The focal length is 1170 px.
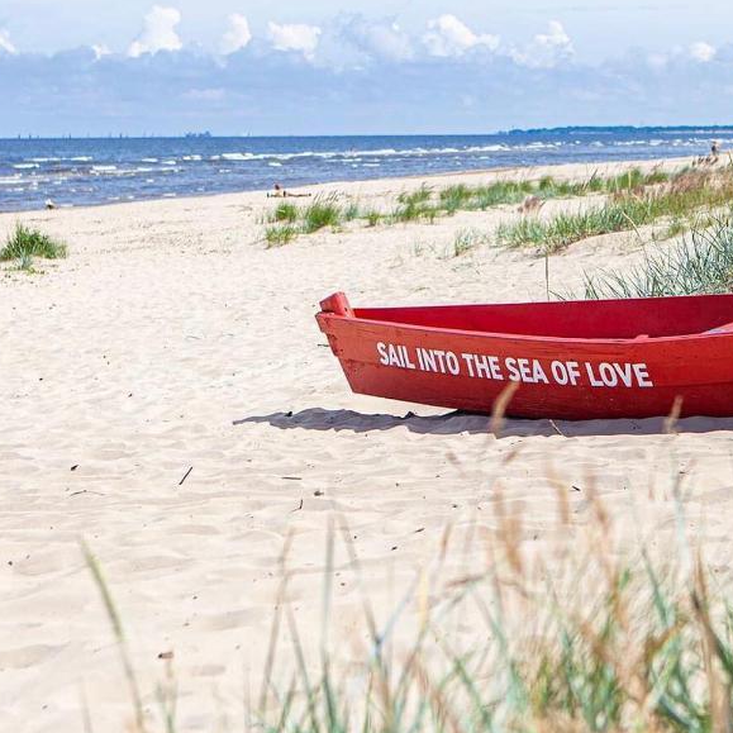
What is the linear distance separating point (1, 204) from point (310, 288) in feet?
76.1

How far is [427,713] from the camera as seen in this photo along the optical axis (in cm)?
272

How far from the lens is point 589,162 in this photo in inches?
1847

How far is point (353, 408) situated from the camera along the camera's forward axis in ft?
22.3

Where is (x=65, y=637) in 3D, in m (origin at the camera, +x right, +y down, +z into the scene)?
(-0.90, 0.80, 3.48)

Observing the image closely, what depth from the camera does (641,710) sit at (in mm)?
1686

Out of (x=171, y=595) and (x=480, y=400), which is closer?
(x=171, y=595)

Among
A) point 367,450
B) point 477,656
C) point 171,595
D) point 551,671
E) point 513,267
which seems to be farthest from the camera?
point 513,267

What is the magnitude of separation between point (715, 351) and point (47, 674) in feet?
10.5

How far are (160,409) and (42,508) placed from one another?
200 centimetres

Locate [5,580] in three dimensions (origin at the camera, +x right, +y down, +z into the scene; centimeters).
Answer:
(-125, 74, 405)

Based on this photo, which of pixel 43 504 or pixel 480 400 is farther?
pixel 480 400

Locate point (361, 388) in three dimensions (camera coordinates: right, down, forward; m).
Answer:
(-0.03, 0.12, 6.61)

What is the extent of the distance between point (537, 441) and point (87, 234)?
16205 millimetres

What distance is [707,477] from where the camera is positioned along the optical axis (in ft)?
13.9

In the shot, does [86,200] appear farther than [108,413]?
Yes

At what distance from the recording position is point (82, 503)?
504 cm

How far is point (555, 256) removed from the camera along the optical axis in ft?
37.7

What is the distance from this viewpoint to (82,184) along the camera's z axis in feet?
137

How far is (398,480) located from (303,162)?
198 feet

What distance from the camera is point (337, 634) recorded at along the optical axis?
322cm

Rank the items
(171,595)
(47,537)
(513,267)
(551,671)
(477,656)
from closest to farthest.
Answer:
(551,671) < (477,656) < (171,595) < (47,537) < (513,267)

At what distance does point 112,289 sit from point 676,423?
319 inches
